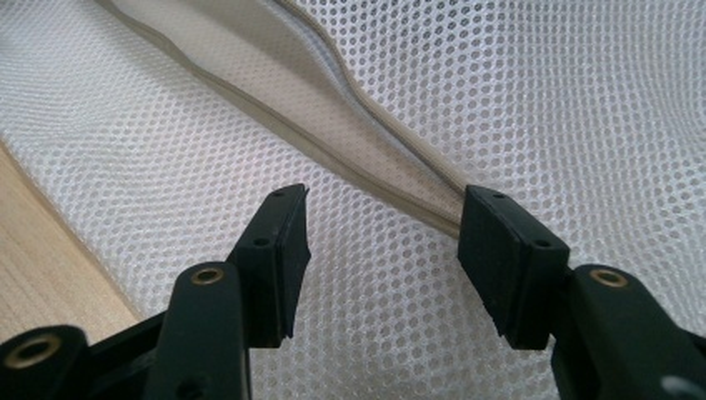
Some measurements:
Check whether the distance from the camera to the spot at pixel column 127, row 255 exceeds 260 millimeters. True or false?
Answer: False
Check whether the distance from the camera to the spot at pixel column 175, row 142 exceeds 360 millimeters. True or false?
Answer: False
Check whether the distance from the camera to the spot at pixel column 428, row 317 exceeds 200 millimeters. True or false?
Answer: False
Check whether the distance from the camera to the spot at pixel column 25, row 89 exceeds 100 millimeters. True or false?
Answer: True
